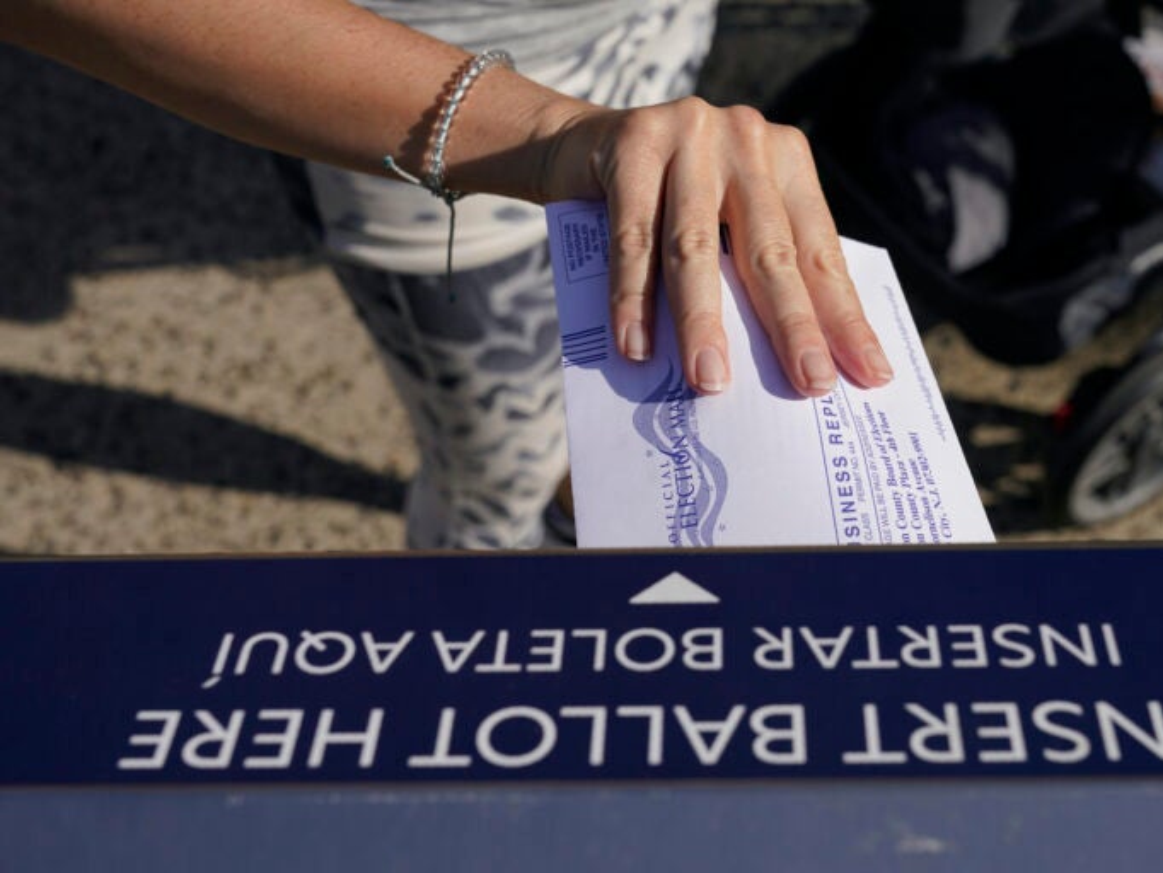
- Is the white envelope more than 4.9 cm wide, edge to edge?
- yes
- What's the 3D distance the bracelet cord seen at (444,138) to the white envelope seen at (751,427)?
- Roughly 17.7 cm in a straight line.
